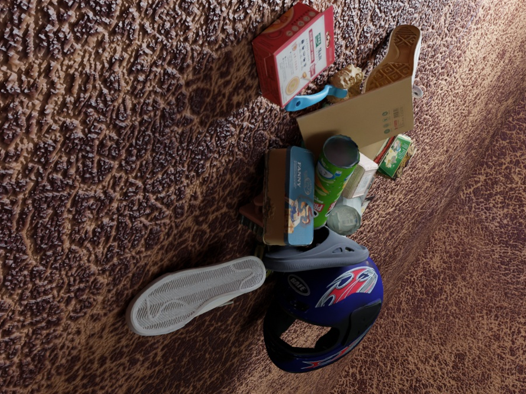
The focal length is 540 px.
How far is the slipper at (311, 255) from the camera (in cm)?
111.1
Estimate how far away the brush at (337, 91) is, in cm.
93.2
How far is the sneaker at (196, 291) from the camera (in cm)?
90.1
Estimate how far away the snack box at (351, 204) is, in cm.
141.6
